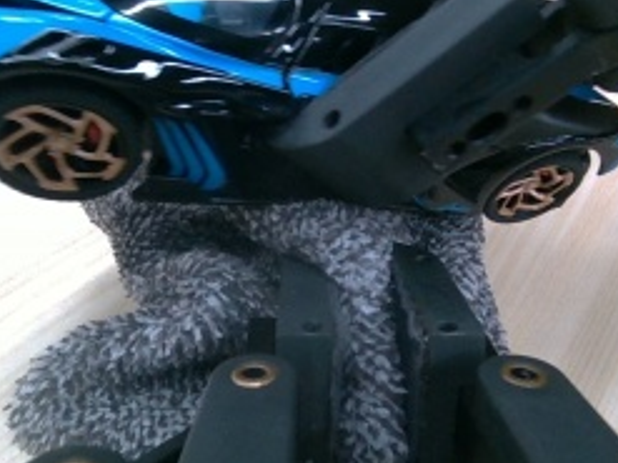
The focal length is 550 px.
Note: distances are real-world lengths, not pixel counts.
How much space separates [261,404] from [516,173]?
0.072 m

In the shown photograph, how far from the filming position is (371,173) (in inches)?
3.26

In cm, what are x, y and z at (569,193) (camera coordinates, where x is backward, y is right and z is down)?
(-11.7, 5.6, -0.8)

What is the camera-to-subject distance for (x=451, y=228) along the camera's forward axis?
0.104 metres

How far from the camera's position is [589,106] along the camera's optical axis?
10.2cm

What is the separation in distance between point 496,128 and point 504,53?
0.035ft

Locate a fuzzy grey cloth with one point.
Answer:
[188,319]

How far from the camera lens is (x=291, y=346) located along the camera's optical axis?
7.2 centimetres

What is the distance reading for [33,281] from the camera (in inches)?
6.92

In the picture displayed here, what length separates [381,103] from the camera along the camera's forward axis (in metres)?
0.073

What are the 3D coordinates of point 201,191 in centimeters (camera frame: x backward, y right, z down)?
(-8.7, -1.7, -0.6)

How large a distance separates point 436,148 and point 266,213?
0.033 metres

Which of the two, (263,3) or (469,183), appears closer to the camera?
(263,3)

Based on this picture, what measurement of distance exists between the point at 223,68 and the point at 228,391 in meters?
0.043

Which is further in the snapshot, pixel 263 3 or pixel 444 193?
pixel 444 193

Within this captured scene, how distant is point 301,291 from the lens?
84 mm

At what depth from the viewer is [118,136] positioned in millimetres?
75
